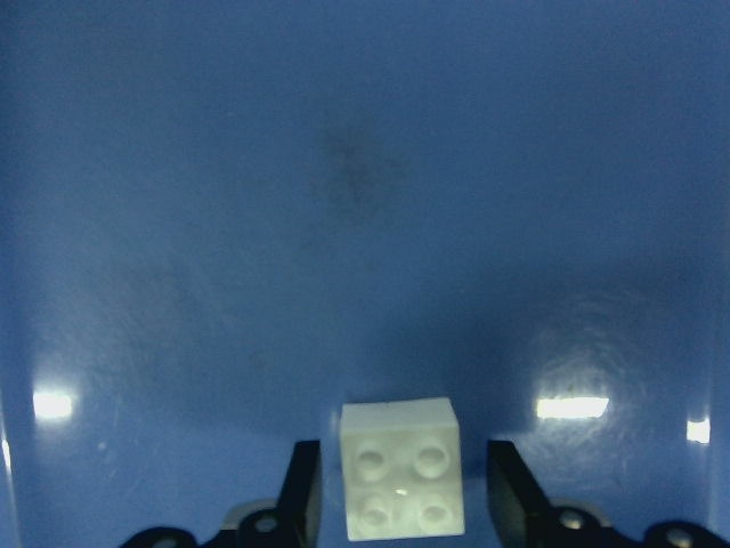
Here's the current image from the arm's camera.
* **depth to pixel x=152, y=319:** 0.158 metres
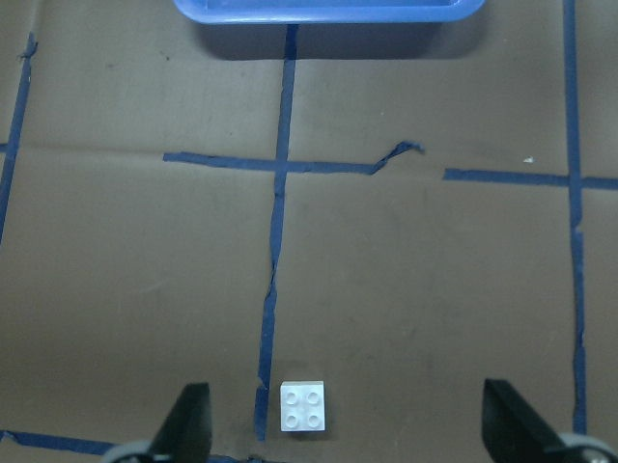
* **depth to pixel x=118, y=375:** 0.355 metres
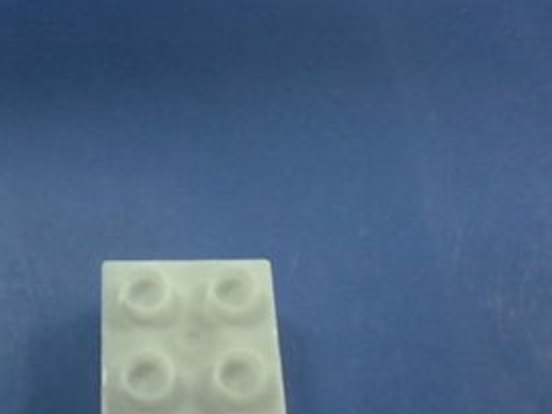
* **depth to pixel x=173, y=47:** 0.224 metres
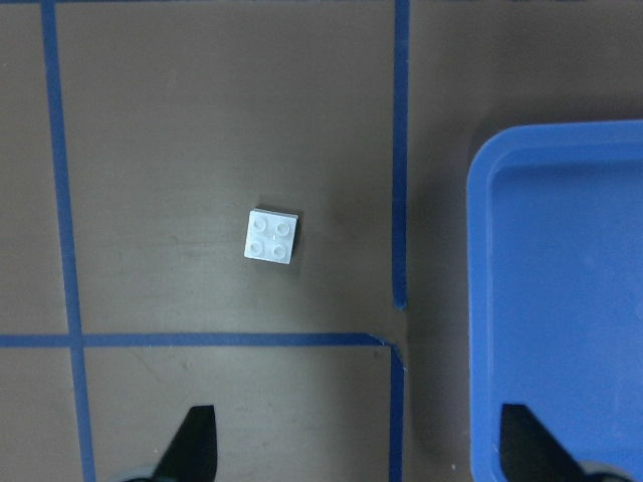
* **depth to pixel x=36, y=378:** 0.356 metres
